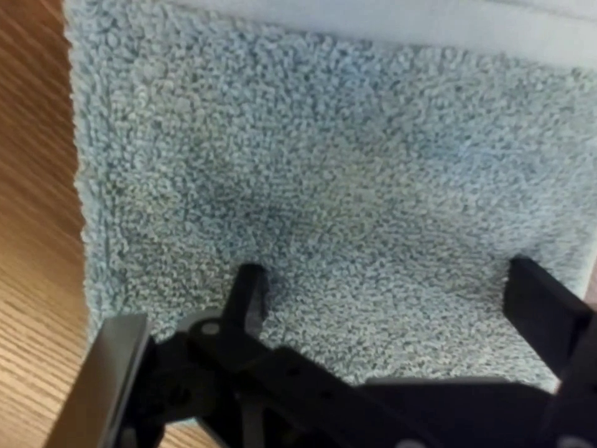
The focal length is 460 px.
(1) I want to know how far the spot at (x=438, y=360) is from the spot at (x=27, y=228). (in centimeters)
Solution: 15.8 cm
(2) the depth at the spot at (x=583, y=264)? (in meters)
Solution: 0.167 m
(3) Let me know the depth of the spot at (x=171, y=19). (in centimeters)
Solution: 12.9 cm
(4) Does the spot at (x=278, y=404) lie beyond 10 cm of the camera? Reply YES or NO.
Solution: NO
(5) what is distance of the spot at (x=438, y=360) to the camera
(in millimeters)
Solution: 178 mm
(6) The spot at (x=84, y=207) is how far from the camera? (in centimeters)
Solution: 14.8 cm
